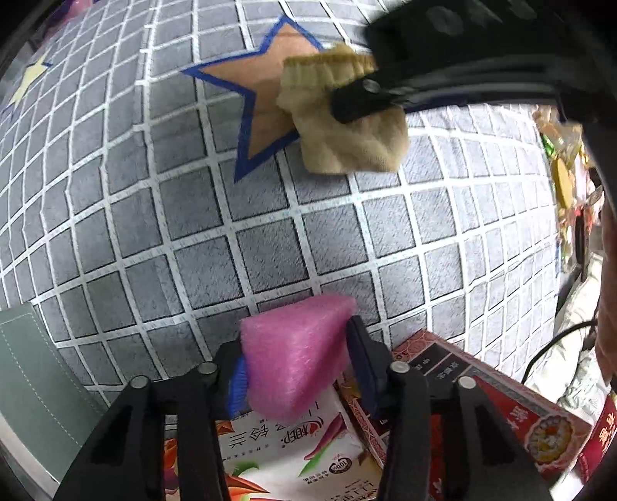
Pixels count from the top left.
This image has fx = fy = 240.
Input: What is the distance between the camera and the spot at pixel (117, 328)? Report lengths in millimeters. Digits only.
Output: 113
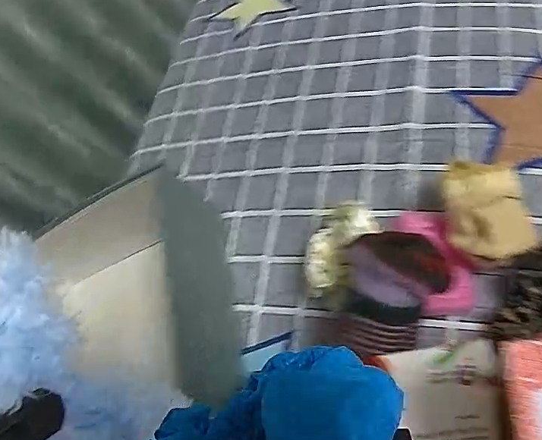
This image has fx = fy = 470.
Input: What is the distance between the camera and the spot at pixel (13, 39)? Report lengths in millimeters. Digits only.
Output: 748
